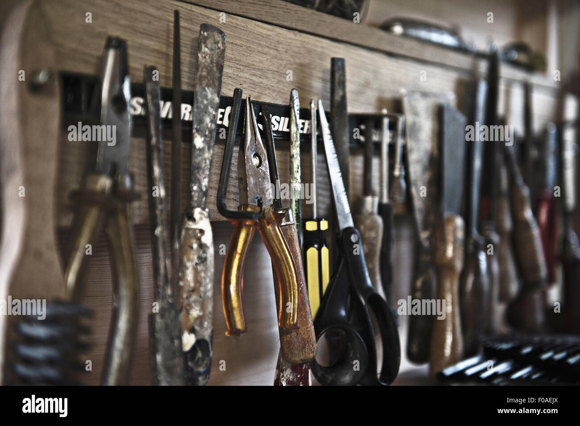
Estimate the file with wooden handle at <449, 240>'s real width, not how big it looks in the image. Use cm.
Answer: 2.6
What's your best estimate of how long the chisel at <200, 215> is, in cm?
Answer: 23.4
How big is the scissors along its longest side, in cm?
Answer: 21.6
How far would I have to move to get from the file with wooden handle at <449, 240> to the chisel at <200, 215> in a straight line, in cm?
Answer: 25.0
real length of the file with wooden handle at <449, 240>, in cm?
Answer: 24.4
Which thing is bigger actually, the screwdriver at <315, 238> or the hanging pliers at <111, 211>?
Answer: hanging pliers
